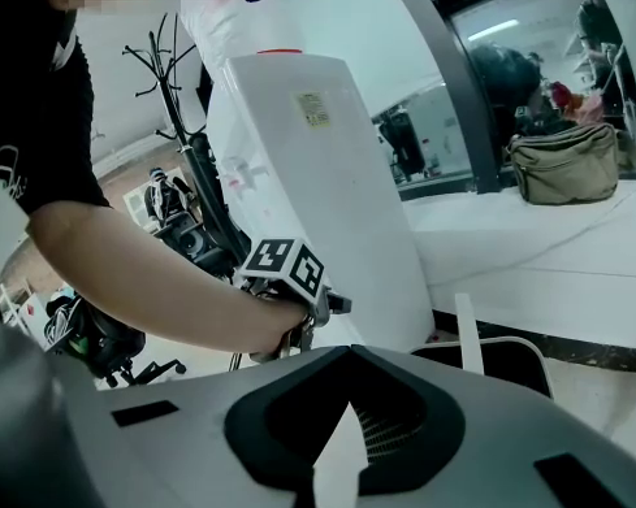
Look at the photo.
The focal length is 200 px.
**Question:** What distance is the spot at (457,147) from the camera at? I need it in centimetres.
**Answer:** Relative to the camera, the spot at (457,147) sits at a depth of 62.3 cm.

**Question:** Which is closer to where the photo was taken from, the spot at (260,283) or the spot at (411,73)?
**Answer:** Of the spot at (411,73) and the spot at (260,283), the one nearer the lens is the spot at (260,283).

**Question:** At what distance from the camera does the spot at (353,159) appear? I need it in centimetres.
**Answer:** The depth of the spot at (353,159) is 35.3 cm.

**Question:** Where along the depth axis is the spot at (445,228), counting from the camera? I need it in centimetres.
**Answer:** The spot at (445,228) has a depth from the camera of 40.4 cm.

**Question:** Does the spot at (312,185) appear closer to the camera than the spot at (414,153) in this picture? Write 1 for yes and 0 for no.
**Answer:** 1

